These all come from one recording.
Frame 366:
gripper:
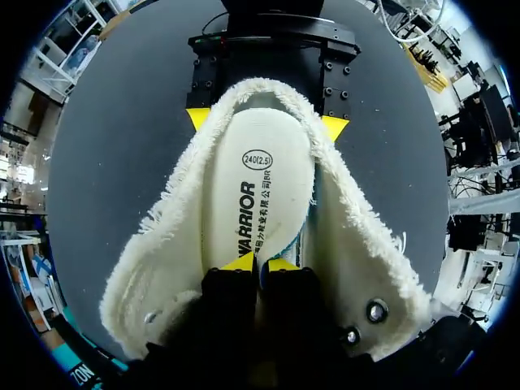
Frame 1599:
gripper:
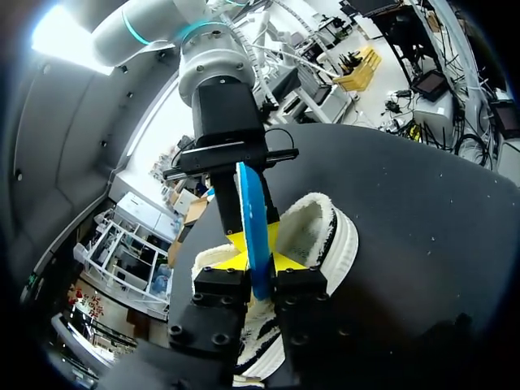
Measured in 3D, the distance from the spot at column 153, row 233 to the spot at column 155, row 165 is 202 cm.
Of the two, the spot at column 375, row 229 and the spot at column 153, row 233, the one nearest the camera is the spot at column 375, row 229.
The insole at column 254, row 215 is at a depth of 9 cm.
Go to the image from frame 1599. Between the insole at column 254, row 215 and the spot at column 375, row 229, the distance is 12 cm.
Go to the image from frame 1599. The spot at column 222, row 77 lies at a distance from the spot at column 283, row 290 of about 21 cm.
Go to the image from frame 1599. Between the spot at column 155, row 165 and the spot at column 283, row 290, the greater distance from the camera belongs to the spot at column 155, row 165.
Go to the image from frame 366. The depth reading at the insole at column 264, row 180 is 9 cm.
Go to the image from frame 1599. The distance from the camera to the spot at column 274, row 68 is 160 cm.
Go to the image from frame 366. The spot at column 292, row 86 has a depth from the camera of 14 cm.
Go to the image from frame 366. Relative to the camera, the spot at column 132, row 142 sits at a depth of 13 cm.
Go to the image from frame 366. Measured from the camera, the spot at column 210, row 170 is 9 cm away.
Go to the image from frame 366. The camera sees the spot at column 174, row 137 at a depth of 13 cm.
